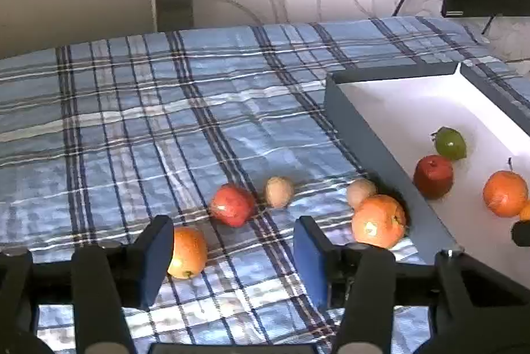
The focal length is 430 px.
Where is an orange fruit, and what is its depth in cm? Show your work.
Position in the image: (188, 252)
Endpoints: (185, 279), (193, 228)
Size in pixels = √((193 − 185)² + (279 − 228)²) = 52 px
Actual size ≈ 3.3 cm
Depth = focal length × actual size ÷ size in pixels = 430 × 3.3 ÷ 52 = 27.3 cm
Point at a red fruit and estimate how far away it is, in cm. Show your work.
Position in the image: (233, 205)
Endpoints: (216, 191), (249, 219)
Size in pixels = √((249 − 216)² + (219 − 191)²) = 43 px
Actual size ≈ 3.0 cm
Depth = focal length × actual size ÷ size in pixels = 430 × 3.0 ÷ 43 = 30.0 cm
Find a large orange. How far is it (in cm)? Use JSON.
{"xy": [379, 220], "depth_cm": 27.2}
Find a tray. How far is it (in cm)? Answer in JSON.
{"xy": [373, 139], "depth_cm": 32.7}
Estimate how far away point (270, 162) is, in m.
0.359
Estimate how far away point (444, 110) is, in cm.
41.9
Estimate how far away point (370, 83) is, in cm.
41.7
